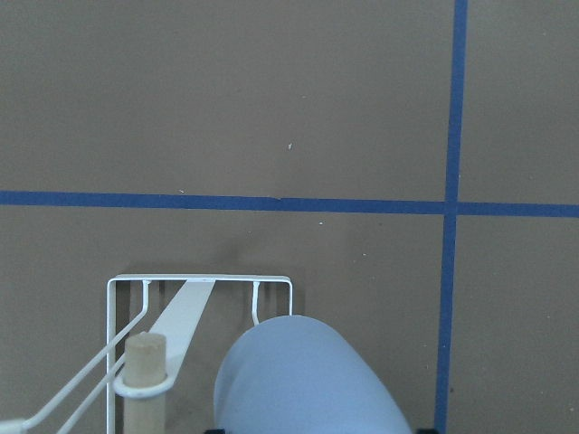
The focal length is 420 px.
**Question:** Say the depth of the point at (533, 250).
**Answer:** ~33.0 cm

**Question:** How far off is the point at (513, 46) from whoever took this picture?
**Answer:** ~31.8 cm

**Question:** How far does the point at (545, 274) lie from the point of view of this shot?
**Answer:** ~33.2 cm

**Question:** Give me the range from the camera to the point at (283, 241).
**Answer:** ~31.7 cm

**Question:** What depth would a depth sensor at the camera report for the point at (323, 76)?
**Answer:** ~31.1 cm

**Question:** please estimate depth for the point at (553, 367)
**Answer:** ~33.8 cm

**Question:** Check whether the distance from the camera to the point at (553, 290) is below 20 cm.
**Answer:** no

